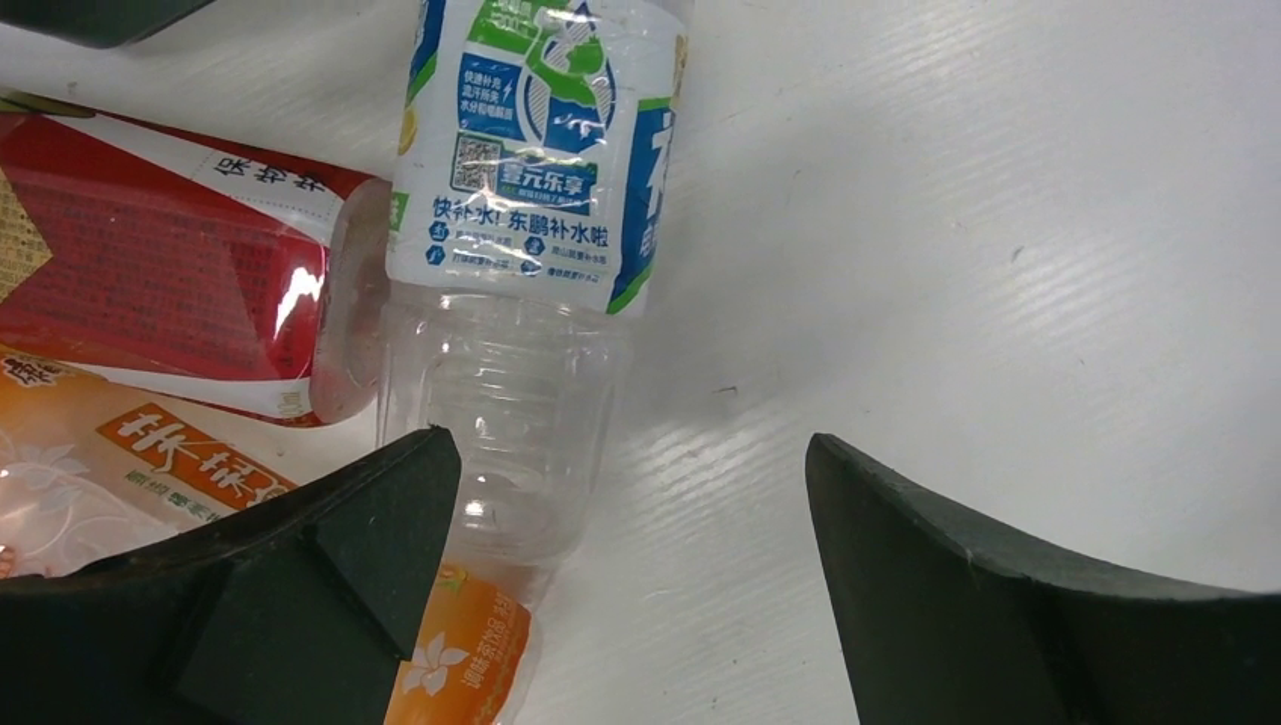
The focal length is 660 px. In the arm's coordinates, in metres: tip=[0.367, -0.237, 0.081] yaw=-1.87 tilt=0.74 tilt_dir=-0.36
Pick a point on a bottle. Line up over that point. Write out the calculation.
Bottle: at (544, 82)
Going straight down, the gripper lands at: (626, 387)
Error right in the picture: about -0.018 m
Error up in the picture: about 0.079 m
Picture right, in the arm's axes = (cos(yaw), sin(yaw)) = (cos(-1.87), sin(-1.87)) = (-0.295, -0.956)
Picture up, in the arm's axes = (-sin(yaw), cos(yaw)) = (0.956, -0.295)
Move = error right * picture right + error up * picture up = -0.018 * (-0.295, -0.956) + 0.079 * (0.956, -0.295) = (0.081, -0.006) m
Goal = tip + move = (0.367, -0.237) + (0.081, -0.006) = (0.448, -0.243) m
Length of the move = sqrt(0.081^2 + (-0.006)^2) = 0.081 m
Already lined up (within 0.02 m)? 0.081 >= 0.02, so no
